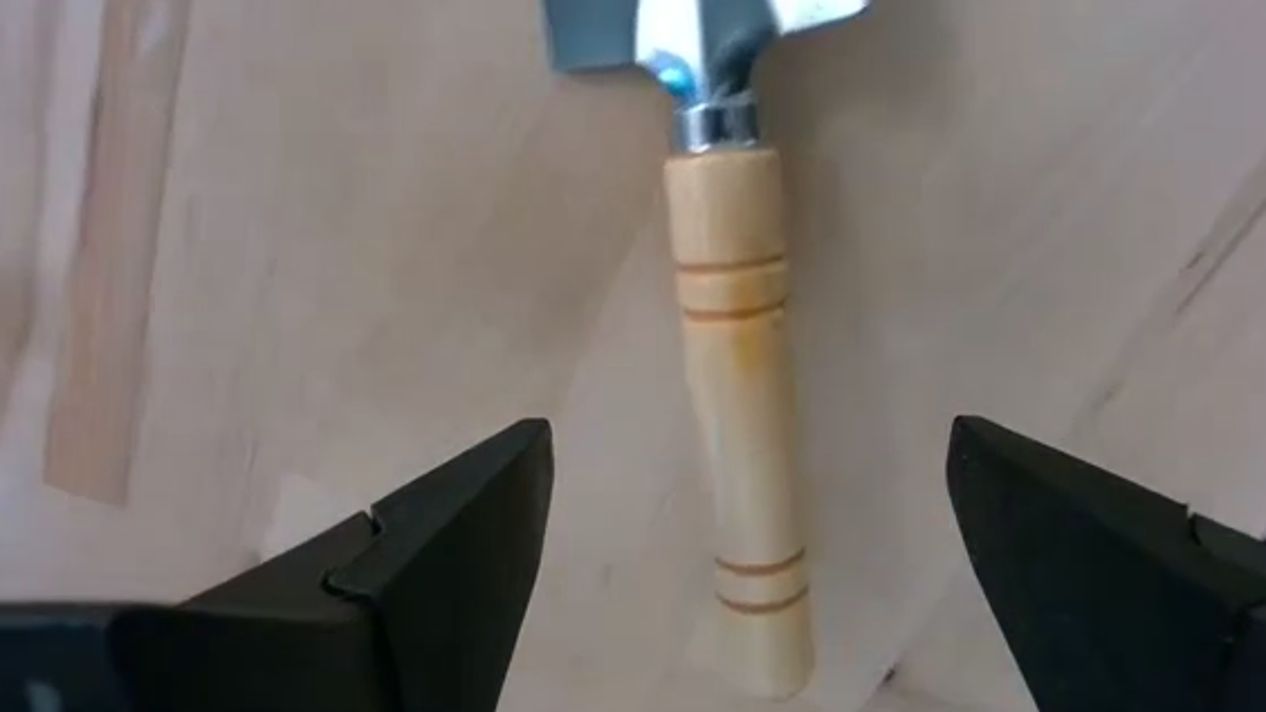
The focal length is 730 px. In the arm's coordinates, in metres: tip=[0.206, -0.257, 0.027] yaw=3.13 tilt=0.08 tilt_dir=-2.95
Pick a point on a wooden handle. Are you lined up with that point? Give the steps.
Wooden handle: pixel (728, 367)
Where the gripper would land: (740, 432)
Offset right in the image ≈ -0.002 m
Offset up in the image ≈ 0.011 m
Image right, in the arm's axes = (cos(yaw), sin(yaw)) = (cos(3.13), sin(3.13)) = (-1.000, 0.012)
Image up, in the arm's axes = (-sin(yaw), cos(yaw)) = (-0.012, -1.000)
Move = offset right × image right + offset up × image up = -0.002 × (-1.000, 0.012) + 0.011 × (-0.012, -1.000) = (0.002, -0.011) m
New position = tip + move = (0.206, -0.257) + (0.002, -0.011) = (0.208, -0.268) m
Length of the move = √(0.002² + (-0.011)²) = 0.011 m
Lined up (within 0.02 m)? 0.011 < 0.02, so yes
